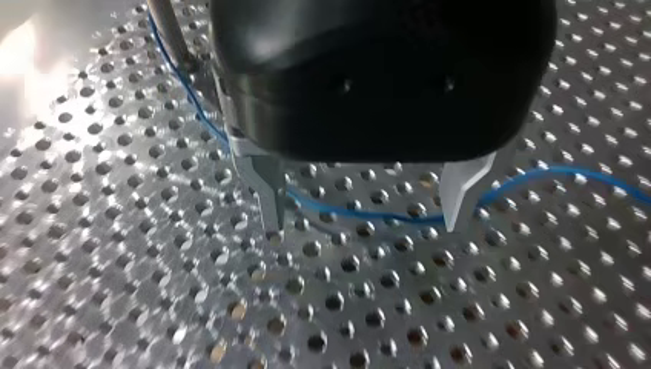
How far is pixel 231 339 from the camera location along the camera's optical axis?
0.21 meters

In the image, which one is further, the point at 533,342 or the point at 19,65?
the point at 19,65

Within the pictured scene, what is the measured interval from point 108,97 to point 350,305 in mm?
182

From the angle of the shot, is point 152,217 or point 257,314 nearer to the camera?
point 257,314

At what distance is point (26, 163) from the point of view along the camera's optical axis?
250mm

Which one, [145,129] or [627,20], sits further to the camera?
[627,20]

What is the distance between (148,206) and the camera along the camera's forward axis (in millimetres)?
238

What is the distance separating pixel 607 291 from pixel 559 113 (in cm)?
10.1

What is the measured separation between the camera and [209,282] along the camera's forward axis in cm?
22.1

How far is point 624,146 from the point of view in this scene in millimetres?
251

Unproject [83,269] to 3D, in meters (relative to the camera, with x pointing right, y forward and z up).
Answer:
(-0.118, 0.224, -0.034)

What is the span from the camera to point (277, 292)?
0.22 meters

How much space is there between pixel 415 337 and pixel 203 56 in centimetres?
20.1

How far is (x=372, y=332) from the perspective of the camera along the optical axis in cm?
21.0

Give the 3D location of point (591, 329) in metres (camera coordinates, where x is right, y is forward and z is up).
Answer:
(0.117, 0.210, -0.058)

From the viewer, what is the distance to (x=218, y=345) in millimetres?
208

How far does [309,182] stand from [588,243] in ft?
0.46
